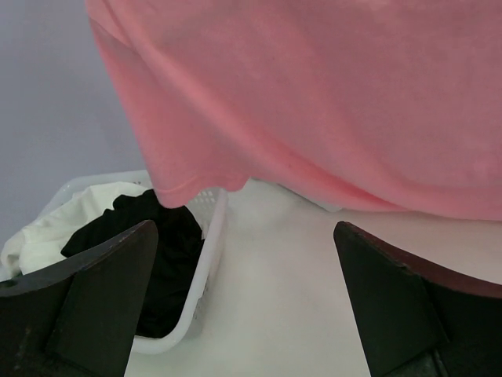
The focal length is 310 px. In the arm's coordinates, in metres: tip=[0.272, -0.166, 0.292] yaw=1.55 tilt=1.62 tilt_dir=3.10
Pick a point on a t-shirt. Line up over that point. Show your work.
T-shirt: at (314, 94)
Spot straight below the gripper: (326, 370)
Error right in the picture ≈ 0.048 m (measured in the arm's xy plane; from this camera angle, the point appears left of the landing spot)
Error up in the picture ≈ 0.140 m
Picture right, in the arm's axes = (cos(yaw), sin(yaw)) = (cos(1.55), sin(1.55)) = (0.021, 1.000)
Picture up, in the arm's axes = (-sin(yaw), cos(yaw)) = (-1.000, 0.021)
Move = error right × picture right + error up × picture up = 0.048 × (0.021, 1.000) + 0.140 × (-1.000, 0.021) = (-0.139, 0.051) m
Goal = tip + move = (0.272, -0.166) + (-0.139, 0.051) = (0.133, -0.115) m
Distance to move = √((-0.139)² + 0.051²) = 0.148 m
Already lined up (within 0.02 m)? 0.148 ≥ 0.02, so no
